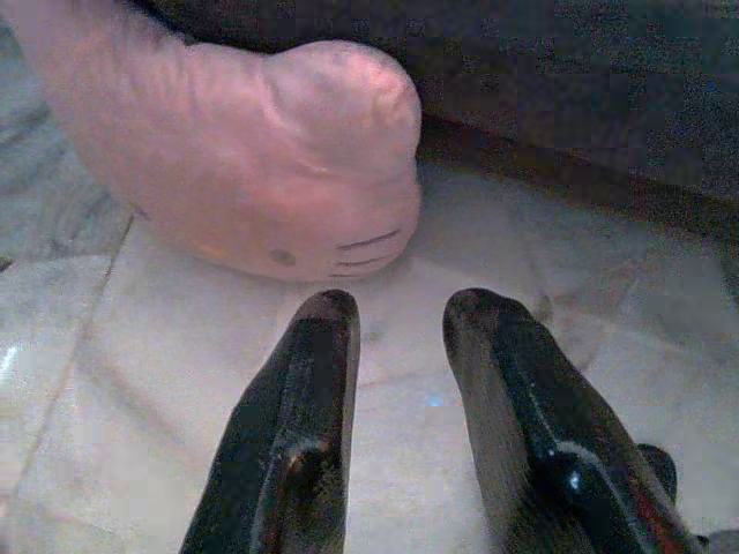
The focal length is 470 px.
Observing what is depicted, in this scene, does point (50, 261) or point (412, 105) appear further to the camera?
point (50, 261)

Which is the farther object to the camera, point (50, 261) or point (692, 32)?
point (50, 261)

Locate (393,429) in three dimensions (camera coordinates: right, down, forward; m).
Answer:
(0.026, 0.202, 0.614)

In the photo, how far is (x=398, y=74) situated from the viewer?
0.35m

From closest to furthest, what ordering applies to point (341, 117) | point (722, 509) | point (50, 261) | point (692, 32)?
point (692, 32) < point (341, 117) < point (722, 509) < point (50, 261)

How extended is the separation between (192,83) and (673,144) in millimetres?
385

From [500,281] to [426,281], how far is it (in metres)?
0.10

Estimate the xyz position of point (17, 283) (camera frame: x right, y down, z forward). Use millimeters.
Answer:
(-525, 11, 690)

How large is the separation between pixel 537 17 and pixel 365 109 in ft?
0.43

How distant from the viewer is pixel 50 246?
699 millimetres

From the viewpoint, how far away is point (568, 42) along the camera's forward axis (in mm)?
309

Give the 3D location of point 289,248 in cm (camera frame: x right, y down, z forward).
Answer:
(-8.9, -2.9, 50.1)

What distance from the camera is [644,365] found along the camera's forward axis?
0.63 m

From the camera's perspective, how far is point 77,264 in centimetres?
69.0

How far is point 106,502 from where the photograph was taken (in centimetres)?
61.8

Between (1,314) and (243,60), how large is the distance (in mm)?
577

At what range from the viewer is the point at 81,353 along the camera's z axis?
2.167 ft

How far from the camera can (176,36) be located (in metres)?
0.40

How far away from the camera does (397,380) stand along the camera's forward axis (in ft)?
2.06

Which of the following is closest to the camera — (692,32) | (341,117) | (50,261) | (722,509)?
(692,32)

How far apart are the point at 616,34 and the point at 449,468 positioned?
50.7 centimetres

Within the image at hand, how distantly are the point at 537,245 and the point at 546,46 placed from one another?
0.39 metres

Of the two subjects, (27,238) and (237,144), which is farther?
(27,238)
